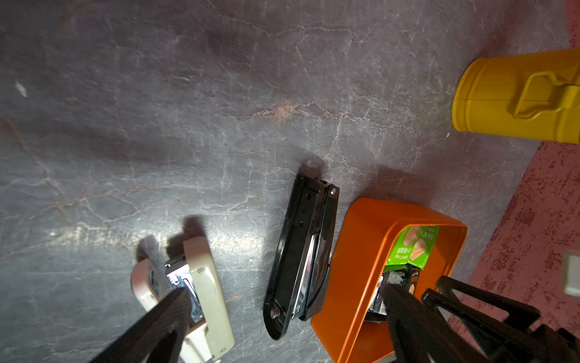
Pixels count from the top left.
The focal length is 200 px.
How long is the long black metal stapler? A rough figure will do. about 5 inches
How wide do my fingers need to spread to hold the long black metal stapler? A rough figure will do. about 2 inches
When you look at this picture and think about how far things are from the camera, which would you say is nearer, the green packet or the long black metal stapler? the long black metal stapler
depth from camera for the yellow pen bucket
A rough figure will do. about 9 inches
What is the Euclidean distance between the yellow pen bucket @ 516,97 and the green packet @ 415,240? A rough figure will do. about 7 inches
